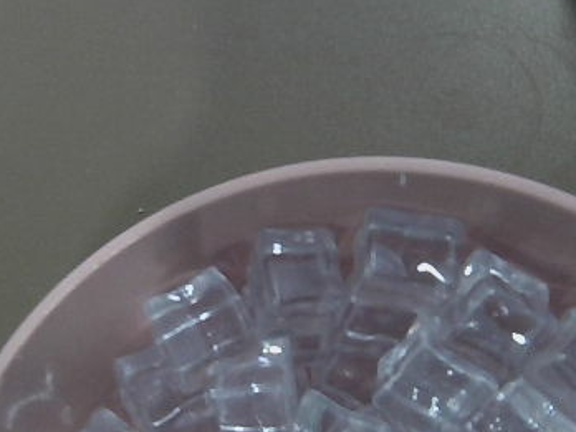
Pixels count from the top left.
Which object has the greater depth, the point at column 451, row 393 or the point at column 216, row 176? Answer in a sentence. Between the point at column 451, row 393 and the point at column 216, row 176, the greater distance from the camera belongs to the point at column 216, row 176.
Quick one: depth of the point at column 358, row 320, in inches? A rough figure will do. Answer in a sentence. The point at column 358, row 320 is at a depth of 8 inches.
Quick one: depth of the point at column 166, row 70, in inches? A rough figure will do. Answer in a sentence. The estimated depth of the point at column 166, row 70 from the camera is 11 inches.
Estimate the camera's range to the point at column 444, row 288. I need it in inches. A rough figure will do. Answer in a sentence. Along the camera's viewing axis, the point at column 444, row 288 is 8 inches out.
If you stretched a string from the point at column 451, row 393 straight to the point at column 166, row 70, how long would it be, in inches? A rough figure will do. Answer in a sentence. A straight line from the point at column 451, row 393 to the point at column 166, row 70 would be 6 inches long.
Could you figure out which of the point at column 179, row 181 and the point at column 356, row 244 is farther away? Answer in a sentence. Checking the point at column 179, row 181 against the point at column 356, row 244, the farther from the camera turns out to be the point at column 179, row 181.
